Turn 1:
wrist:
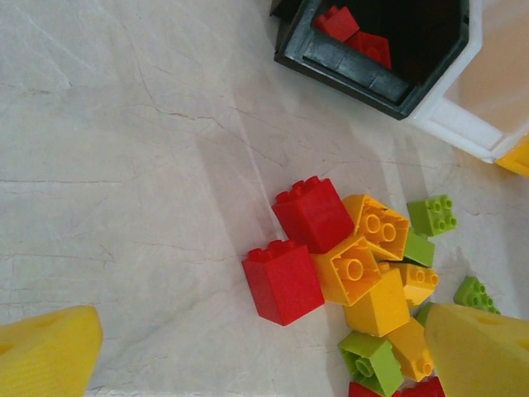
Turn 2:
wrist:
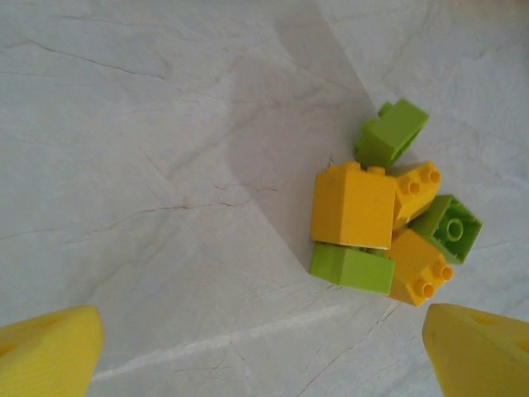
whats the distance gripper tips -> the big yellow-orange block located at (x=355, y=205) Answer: 91 millimeters.
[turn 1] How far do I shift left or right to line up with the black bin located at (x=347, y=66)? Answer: Right 60 millimeters.
